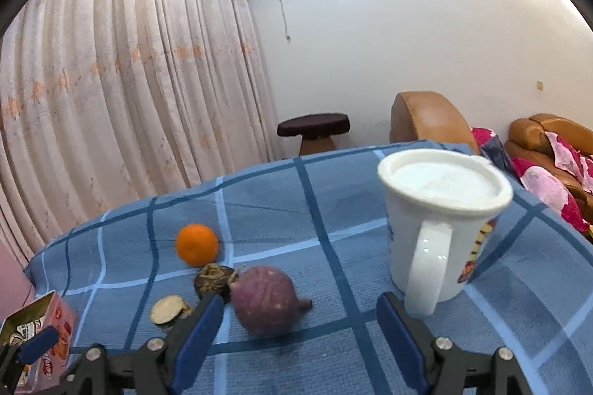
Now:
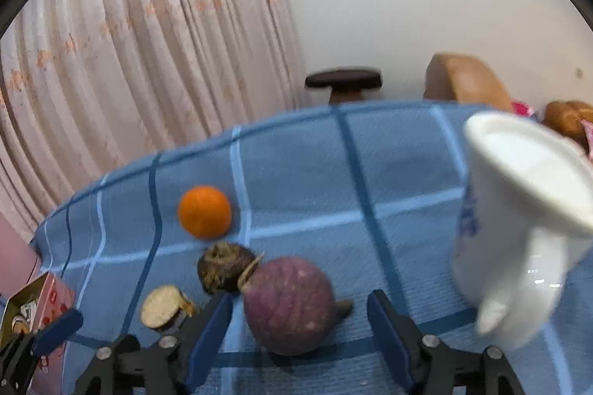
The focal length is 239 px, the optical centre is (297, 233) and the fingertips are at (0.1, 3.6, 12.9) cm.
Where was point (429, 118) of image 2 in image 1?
[373, 160]
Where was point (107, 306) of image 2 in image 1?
[112, 322]
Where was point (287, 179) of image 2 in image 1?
[261, 217]
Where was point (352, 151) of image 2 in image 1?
[310, 192]
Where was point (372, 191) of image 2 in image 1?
[327, 222]
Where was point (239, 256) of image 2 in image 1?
[226, 273]
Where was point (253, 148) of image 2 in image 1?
[233, 193]
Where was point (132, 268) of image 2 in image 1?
[133, 291]
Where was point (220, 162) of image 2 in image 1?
[207, 205]
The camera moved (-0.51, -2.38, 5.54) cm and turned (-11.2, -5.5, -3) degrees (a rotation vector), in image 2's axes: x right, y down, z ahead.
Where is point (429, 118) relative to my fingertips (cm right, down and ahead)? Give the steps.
In image 1: (373, 160)
Lens distortion: too large to triangulate
Estimated depth ≈ 19.0 cm
Right of the camera ≈ 13.1 cm
Down from the camera ≈ -11.4 cm
From the fingertips = (right, down, depth) − fingertips = (13.1, -11.4, 19.0) − (0.1, 3.6, 12.9) = (13.0, -15.0, 6.1) cm
Between the fingers? no
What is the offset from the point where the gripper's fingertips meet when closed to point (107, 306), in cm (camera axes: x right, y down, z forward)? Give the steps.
In image 1: (112, 322)
Lens distortion: too large to triangulate
Estimated depth ≈ 17.1 cm
Right of the camera ≈ -18.8 cm
Down from the camera ≈ 7.2 cm
From the fingertips = (right, down, depth) − fingertips = (-18.8, 7.2, 17.1) − (0.1, 3.6, 12.9) = (-18.9, 3.6, 4.2) cm
Between the fingers? no
